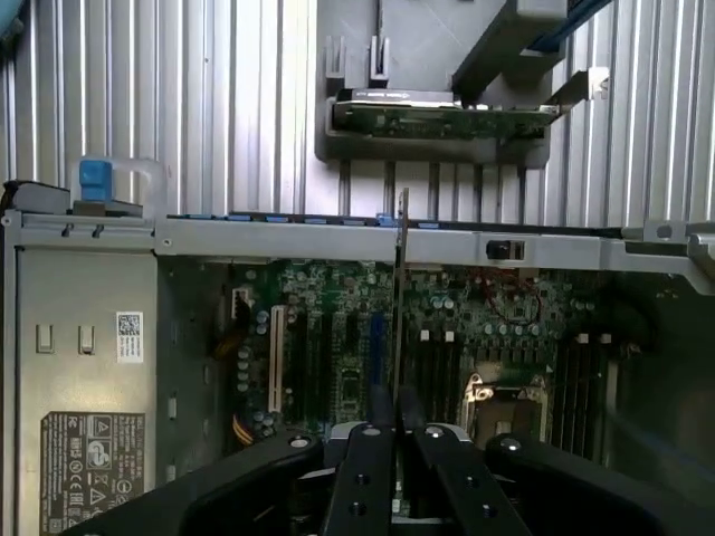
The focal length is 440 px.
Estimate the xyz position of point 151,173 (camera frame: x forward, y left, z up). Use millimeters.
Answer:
(243, 114, 55)

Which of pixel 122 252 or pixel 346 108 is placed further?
pixel 346 108

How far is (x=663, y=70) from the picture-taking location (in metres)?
0.398

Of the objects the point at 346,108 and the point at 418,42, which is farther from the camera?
the point at 418,42

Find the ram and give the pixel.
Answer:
[400, 292]

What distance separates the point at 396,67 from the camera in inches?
14.73

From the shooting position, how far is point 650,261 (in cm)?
24.4

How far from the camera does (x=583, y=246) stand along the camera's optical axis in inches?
8.82

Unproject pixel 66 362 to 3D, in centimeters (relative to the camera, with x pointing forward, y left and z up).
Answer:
(21.3, 14.2, -4.4)

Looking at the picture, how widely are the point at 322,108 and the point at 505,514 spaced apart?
0.356 meters

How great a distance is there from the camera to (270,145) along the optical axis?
0.377 metres

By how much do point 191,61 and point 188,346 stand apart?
0.248 meters

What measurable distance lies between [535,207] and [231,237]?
11.39 inches

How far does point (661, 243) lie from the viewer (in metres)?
0.244

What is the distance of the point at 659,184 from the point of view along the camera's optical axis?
15.78 inches

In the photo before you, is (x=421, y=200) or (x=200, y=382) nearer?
(x=200, y=382)

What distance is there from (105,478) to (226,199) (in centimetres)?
22.9

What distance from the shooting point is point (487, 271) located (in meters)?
0.370
